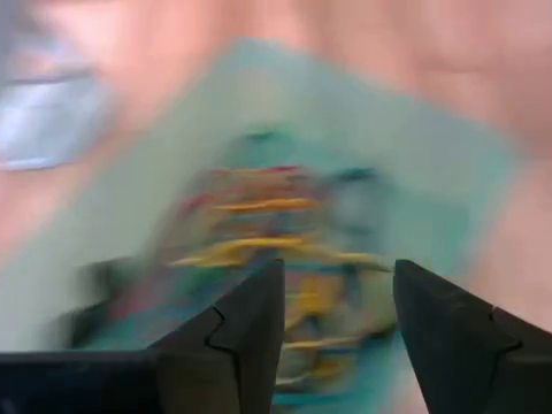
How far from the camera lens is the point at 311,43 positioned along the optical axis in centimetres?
32.7

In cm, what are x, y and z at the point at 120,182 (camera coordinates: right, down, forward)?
(-11.5, -1.8, 28.8)

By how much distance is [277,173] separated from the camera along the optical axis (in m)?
0.258

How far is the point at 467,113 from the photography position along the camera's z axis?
261 millimetres

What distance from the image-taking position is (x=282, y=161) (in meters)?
0.268

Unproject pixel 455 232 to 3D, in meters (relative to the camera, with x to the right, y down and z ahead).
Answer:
(0.111, 0.016, 0.220)

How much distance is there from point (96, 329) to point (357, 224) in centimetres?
16.6

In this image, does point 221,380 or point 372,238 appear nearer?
point 221,380

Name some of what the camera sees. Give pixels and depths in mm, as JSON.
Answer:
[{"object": "mint-green bin", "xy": [442, 138], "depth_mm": 254}]

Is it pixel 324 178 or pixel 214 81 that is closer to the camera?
pixel 324 178

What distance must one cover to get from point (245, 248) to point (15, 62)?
0.192 m

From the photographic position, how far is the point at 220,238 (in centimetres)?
23.1

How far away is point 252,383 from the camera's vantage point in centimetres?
6.7

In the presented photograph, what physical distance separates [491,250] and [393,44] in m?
0.193

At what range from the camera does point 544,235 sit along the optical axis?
20.8 centimetres

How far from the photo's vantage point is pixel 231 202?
245mm

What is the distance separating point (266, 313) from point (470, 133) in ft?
0.775

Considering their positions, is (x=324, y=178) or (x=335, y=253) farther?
(x=324, y=178)
